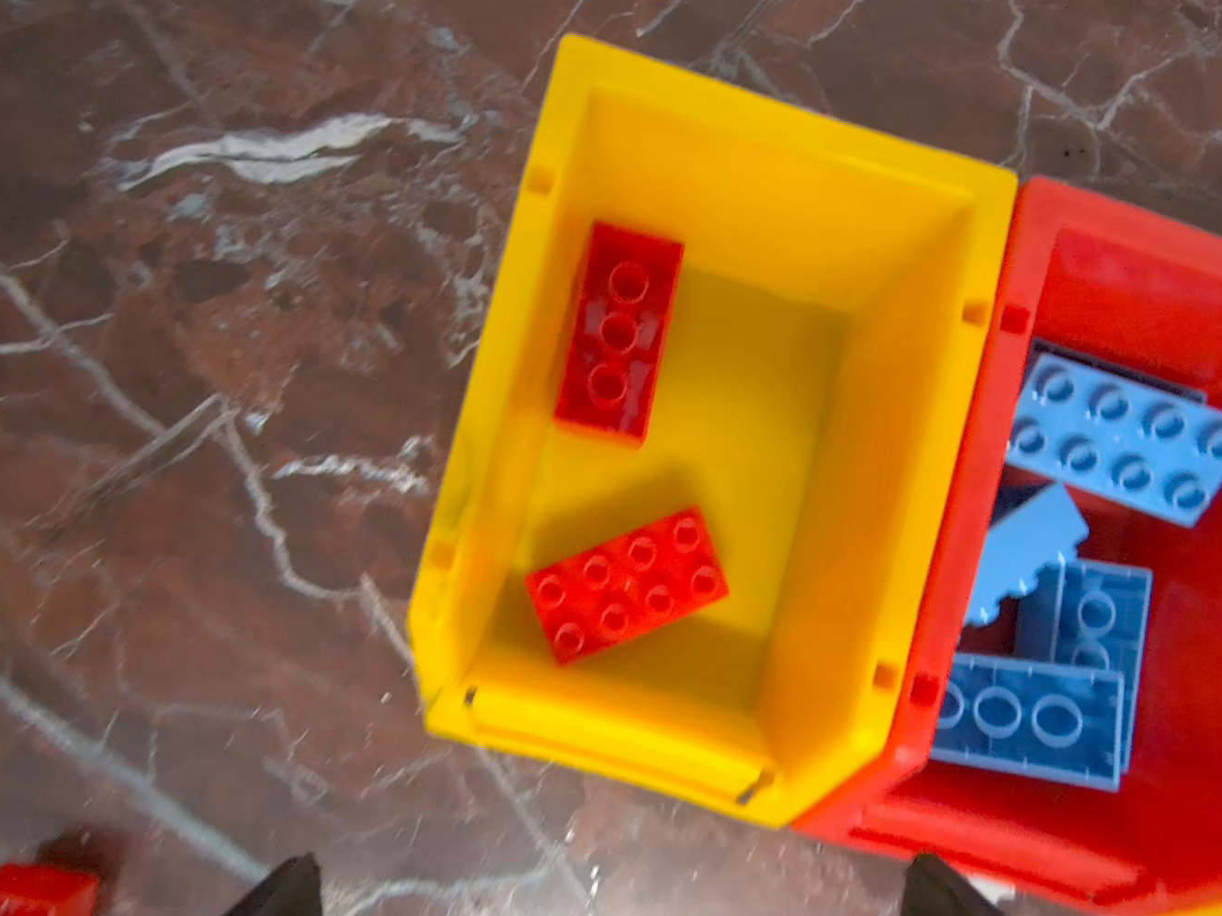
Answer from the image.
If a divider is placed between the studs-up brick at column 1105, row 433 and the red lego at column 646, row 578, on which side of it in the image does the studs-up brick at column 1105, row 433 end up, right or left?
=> right
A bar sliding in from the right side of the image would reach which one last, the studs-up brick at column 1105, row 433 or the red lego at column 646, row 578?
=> the red lego
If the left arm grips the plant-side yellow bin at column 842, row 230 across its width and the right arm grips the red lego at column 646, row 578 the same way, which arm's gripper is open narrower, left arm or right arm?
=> right arm
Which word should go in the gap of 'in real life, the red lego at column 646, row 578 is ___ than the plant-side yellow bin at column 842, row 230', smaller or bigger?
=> smaller
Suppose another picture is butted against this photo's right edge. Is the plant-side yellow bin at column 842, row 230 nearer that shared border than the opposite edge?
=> yes
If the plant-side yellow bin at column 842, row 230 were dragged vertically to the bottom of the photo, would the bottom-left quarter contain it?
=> no
